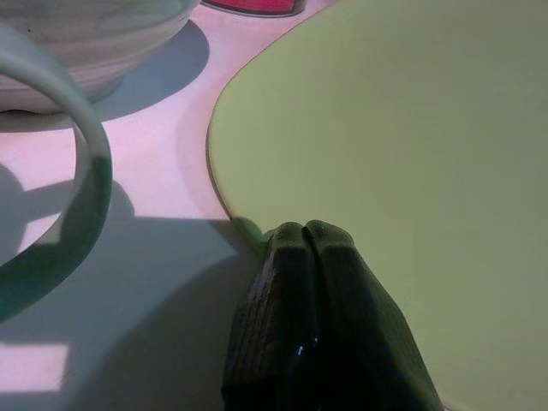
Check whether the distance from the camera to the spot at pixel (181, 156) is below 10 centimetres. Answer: Nope.
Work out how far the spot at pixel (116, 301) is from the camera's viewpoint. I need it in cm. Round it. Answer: 9
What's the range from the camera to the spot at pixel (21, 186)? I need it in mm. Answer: 109
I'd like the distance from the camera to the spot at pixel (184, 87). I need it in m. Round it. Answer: 0.16
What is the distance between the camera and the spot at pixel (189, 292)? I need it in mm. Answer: 99
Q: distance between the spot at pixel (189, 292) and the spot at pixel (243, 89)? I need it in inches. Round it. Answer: 4
